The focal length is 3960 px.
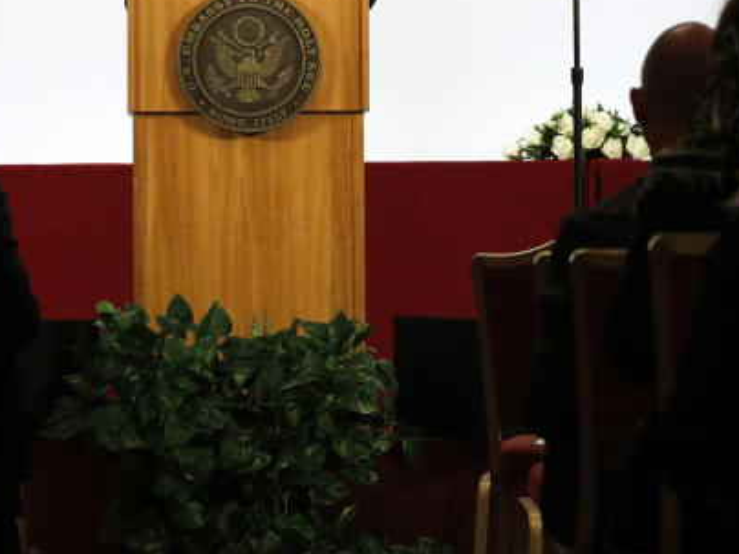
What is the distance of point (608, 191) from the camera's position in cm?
1065

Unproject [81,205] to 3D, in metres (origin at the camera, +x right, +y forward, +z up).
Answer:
(-0.79, 10.87, 0.20)

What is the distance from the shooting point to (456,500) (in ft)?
31.2

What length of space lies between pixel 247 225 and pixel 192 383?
0.51 metres

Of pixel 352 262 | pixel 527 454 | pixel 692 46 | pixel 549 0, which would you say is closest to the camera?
pixel 692 46

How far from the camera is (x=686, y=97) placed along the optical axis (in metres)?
6.21

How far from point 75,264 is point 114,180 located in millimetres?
255

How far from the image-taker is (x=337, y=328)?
9.23 m

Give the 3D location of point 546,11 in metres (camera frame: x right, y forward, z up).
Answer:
(0.68, 15.17, 1.02)

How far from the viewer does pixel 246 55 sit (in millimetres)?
9199

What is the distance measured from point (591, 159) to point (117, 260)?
1.33m

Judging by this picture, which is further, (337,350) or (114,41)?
(114,41)

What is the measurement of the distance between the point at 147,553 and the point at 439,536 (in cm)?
79

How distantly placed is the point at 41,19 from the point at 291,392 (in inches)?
248

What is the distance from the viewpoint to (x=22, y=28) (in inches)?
595

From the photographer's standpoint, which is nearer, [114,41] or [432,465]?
[432,465]

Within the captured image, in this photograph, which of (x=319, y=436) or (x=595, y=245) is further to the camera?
(x=319, y=436)

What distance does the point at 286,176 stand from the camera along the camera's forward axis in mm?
9308

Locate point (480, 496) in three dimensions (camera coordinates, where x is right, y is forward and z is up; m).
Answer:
(0.23, 8.17, -0.45)

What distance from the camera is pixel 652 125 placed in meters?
6.25

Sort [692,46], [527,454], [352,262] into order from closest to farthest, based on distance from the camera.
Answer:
1. [692,46]
2. [527,454]
3. [352,262]

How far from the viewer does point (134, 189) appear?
9323 mm

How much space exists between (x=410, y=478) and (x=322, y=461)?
471 mm
